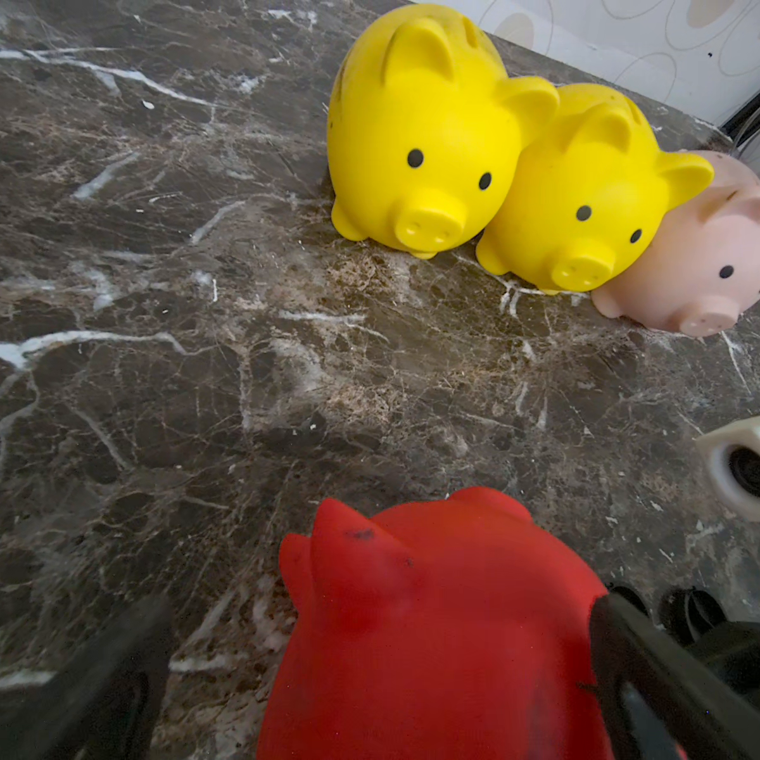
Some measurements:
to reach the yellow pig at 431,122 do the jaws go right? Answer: yes
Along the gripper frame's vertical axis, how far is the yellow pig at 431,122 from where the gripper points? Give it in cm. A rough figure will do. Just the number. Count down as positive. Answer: -10
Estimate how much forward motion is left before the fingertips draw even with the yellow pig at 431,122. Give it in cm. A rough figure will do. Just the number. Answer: 15
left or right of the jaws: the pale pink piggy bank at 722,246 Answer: right
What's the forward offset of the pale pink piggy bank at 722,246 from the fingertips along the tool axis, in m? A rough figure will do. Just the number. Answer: 0.19
